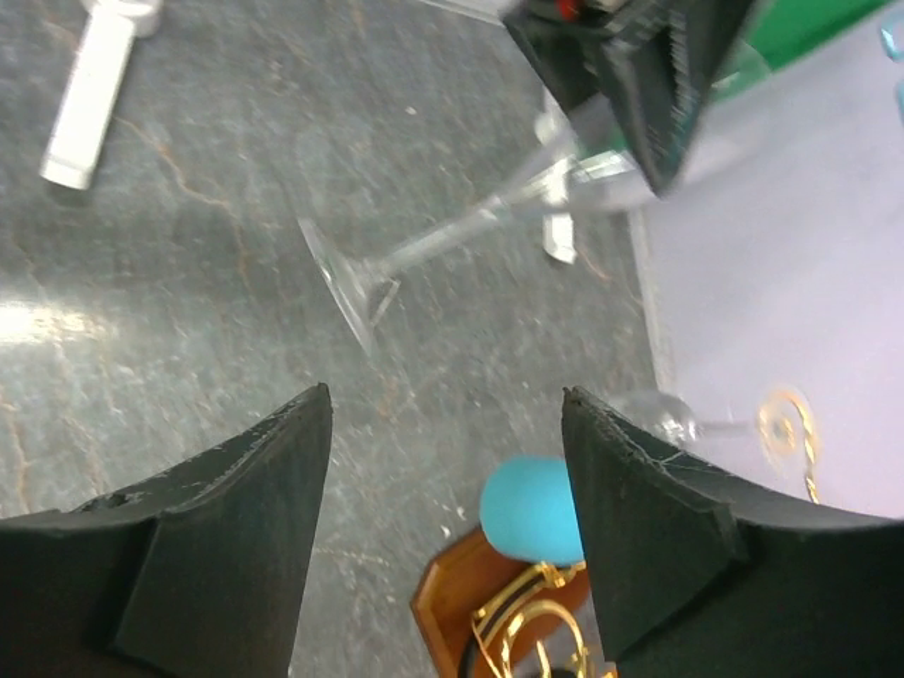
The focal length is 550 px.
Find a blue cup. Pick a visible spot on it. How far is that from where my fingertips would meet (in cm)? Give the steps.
Where the fingertips would meet: at (444, 403), depth ≈ 14.9 cm
Blue cup: at (528, 519), depth ≈ 39.7 cm
Forward = object depth − fingertip depth = 39.7 − 14.9 = 24.8 cm
Right of the fingertips ≈ 5.8 cm
Down from the fingertips ≈ 11.2 cm
Distance = √(forward² + right² + down²) = √(24.8² + 5.8² + 11.2²) = 27.8 cm
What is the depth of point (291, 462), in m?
0.11
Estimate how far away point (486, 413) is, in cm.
59.1
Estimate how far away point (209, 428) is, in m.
0.45
